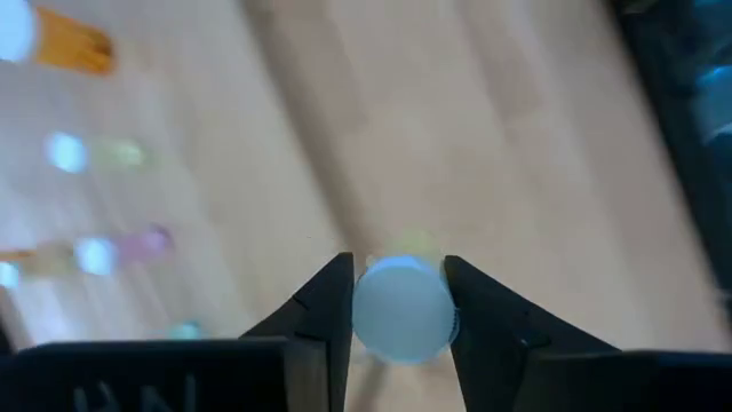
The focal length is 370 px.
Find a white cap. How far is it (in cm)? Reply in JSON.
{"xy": [405, 321], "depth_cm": 9.2}
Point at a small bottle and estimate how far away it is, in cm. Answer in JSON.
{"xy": [105, 253], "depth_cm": 26.8}
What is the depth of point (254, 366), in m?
0.034
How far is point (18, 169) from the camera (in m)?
0.417
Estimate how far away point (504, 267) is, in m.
0.303
